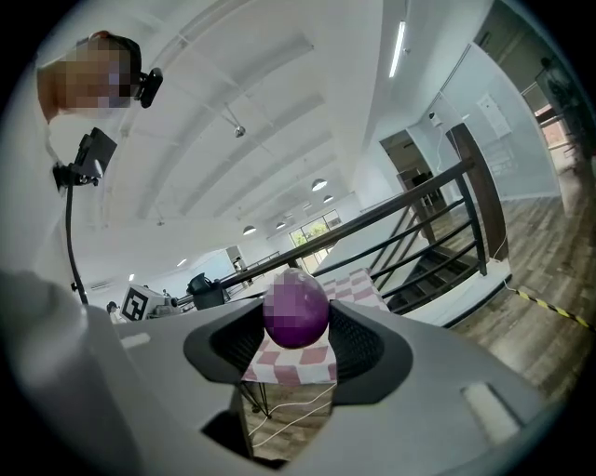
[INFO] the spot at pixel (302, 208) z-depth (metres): 7.24
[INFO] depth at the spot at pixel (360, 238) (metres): 2.24
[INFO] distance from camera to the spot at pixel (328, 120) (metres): 3.32
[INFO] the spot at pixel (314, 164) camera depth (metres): 5.16
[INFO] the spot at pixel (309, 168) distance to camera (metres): 5.31
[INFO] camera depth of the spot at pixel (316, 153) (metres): 4.61
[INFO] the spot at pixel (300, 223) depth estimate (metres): 7.41
